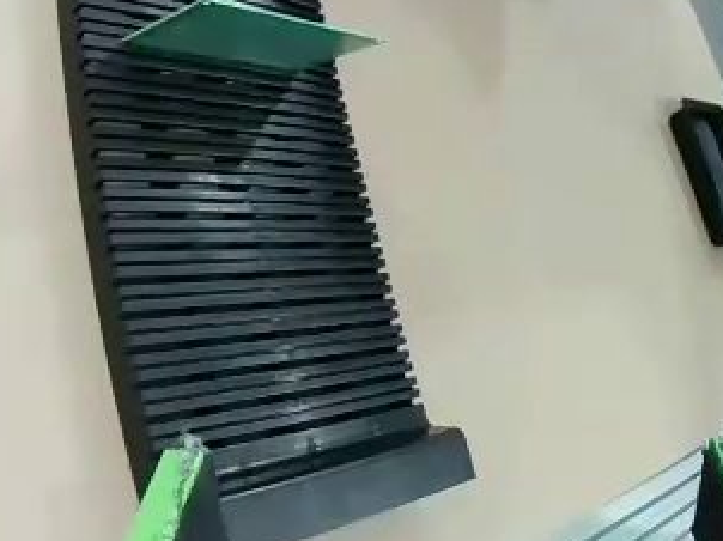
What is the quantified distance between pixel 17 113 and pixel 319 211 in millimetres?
178

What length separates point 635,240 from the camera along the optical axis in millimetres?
799

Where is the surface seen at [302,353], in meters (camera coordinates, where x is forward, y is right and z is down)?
(0.441, -0.030, 0.042)

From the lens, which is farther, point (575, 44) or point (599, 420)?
point (575, 44)

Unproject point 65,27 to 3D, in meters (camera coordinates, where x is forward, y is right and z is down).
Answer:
(0.408, -0.151, -0.119)

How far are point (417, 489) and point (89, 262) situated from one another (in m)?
0.20

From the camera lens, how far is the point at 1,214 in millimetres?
357

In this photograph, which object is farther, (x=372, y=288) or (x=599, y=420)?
(x=599, y=420)

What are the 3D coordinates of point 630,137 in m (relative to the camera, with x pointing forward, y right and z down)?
(0.868, 0.280, -0.138)

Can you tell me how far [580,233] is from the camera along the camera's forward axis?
0.73 m

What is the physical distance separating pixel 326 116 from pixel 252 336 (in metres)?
0.16

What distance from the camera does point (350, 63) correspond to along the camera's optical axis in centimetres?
57.6

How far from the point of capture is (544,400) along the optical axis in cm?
61.5

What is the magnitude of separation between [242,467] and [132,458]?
0.05 metres

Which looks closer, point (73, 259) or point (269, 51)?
point (73, 259)

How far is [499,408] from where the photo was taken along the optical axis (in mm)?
577

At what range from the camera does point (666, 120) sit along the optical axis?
95.1cm

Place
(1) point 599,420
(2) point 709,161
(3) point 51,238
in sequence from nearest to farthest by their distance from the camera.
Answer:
(3) point 51,238
(1) point 599,420
(2) point 709,161

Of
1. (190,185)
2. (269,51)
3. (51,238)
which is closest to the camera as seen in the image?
(51,238)

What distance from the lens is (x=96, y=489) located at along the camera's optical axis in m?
0.36

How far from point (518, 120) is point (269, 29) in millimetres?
327

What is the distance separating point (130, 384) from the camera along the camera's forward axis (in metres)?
0.37

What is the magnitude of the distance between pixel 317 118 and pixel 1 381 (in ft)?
0.82
